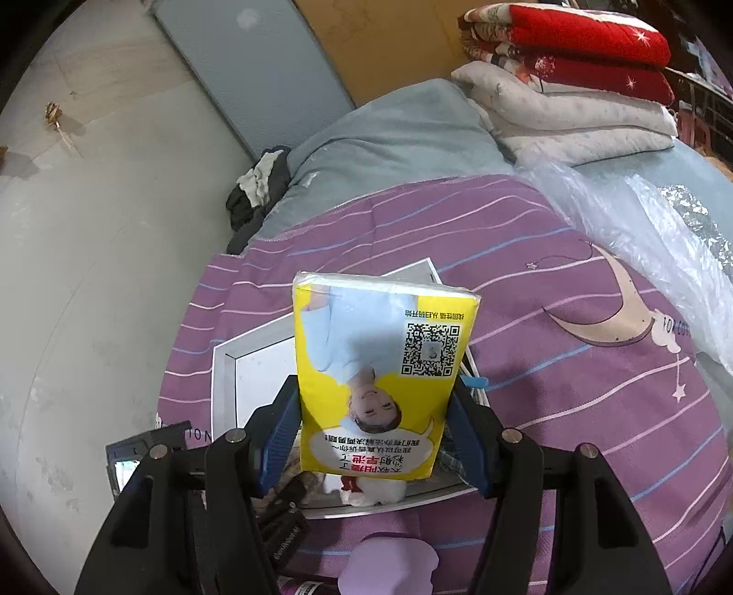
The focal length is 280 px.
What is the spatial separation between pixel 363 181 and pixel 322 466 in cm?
50.9

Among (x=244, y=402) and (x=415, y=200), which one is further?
(x=415, y=200)

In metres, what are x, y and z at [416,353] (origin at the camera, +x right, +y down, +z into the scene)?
(0.015, 0.016, 0.097)

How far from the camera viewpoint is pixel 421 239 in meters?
0.316

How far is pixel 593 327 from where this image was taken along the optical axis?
0.172m

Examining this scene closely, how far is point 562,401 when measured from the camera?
0.165 metres

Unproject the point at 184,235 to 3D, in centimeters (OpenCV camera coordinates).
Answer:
(-47.1, -17.8, 57.1)

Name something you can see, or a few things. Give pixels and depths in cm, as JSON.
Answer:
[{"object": "yellow tissue pack", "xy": [380, 366], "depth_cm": 9.9}]

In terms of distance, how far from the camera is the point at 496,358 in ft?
0.700

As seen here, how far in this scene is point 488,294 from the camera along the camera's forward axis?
233mm

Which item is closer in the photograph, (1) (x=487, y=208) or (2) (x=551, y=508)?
(2) (x=551, y=508)

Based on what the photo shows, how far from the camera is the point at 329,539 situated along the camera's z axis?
6.65 inches

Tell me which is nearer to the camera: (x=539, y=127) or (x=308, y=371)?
(x=308, y=371)

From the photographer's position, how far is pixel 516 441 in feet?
0.227

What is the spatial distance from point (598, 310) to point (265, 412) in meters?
0.239

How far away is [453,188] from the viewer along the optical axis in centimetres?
35.3

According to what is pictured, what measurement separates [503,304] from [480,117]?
0.566 metres

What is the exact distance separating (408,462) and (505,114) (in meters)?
0.653
